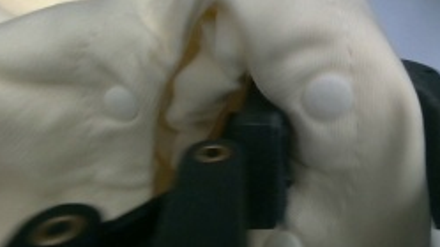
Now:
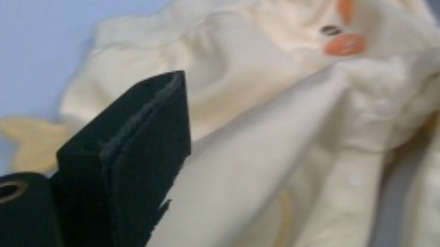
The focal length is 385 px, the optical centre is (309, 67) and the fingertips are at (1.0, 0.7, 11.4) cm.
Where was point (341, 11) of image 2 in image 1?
out of view
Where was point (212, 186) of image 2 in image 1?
out of view
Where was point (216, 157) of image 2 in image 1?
out of view
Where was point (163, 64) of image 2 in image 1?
out of view
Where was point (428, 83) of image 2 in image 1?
[202, 37]
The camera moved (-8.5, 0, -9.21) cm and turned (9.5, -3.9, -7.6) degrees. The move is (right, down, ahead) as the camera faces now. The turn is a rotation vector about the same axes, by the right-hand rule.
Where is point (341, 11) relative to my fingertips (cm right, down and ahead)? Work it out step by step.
In image 1: out of view, so can't triangulate
Depth ≈ 28.6 cm
Right of the camera = (x - centre x) × depth / focal length = (341 - 309) × 28.6 / 385 = 2.4 cm
Down from the camera = (y - centre y) × depth / focal length = (11 - 67) × 28.6 / 385 = -4.2 cm
From the fingertips = (right, down, depth) - fingertips = (2.4, -4.2, 28.6) - (1.0, 0.7, 11.4) = (1.4, -4.9, 17.2) cm
Between the fingers? no
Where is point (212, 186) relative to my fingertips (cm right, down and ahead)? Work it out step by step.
In image 1: out of view, so can't triangulate
Depth ≈ 15.6 cm
Right of the camera = (x - centre x) × depth / focal length = (212 - 309) × 15.6 / 385 = -3.9 cm
Down from the camera = (y - centre y) × depth / focal length = (186 - 67) × 15.6 / 385 = 4.8 cm
From the fingertips = (right, down, depth) - fingertips = (-3.9, 4.8, 15.6) - (1.0, 0.7, 11.4) = (-4.9, 4.1, 4.2) cm
Between the fingers? no
